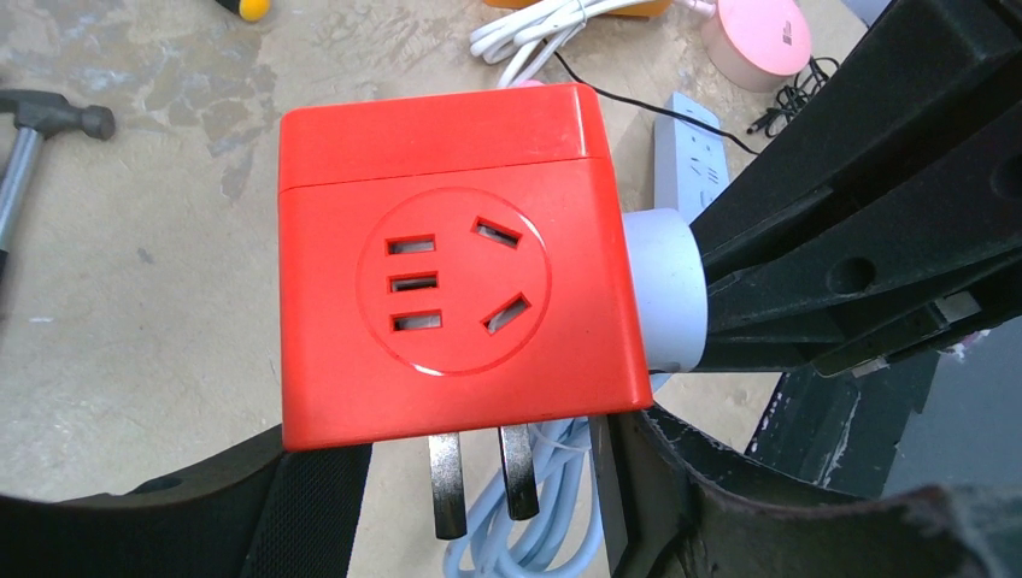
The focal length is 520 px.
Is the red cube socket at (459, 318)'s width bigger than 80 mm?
no
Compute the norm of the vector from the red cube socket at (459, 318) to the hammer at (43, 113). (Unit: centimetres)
I get 31.0 cm.
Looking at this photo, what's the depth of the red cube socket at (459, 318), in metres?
Looks like 0.080 m.
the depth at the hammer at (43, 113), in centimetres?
It's about 26.1 cm away.
